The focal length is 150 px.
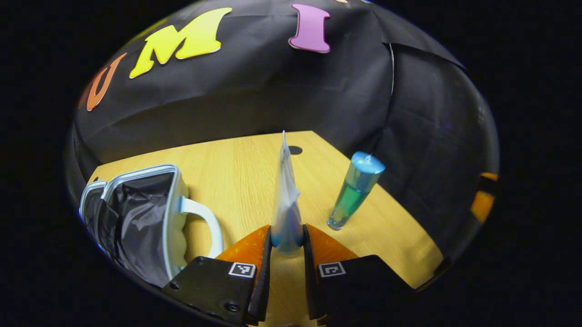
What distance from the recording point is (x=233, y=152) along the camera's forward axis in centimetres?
38.9

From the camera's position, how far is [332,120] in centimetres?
52.8

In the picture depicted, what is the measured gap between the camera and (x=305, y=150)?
0.412 meters

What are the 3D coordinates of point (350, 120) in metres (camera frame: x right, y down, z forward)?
(0.247, -0.211, 0.532)

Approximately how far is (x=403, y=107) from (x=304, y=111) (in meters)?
0.434

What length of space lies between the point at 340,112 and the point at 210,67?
1.647 ft

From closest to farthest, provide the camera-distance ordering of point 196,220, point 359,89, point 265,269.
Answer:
point 265,269 → point 196,220 → point 359,89

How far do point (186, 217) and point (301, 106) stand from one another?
492 mm

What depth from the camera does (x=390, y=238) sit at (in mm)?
173

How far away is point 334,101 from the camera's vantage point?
1.575 ft

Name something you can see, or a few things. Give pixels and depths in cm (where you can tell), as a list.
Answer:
- open suitcase [136, 218]
- tube [285, 204]
- bottle [353, 190]: 13.7 cm
- warmly lit wooden table [236, 172]: 31.1 cm

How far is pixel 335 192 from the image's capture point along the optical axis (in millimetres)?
278

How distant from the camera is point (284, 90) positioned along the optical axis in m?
0.413

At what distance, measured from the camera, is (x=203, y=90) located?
317 millimetres

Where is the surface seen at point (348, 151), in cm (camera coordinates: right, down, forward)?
(27.1, -7.1, 62.4)

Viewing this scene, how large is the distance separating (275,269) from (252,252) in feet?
0.328

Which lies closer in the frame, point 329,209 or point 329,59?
point 329,209

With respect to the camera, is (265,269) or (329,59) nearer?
(265,269)
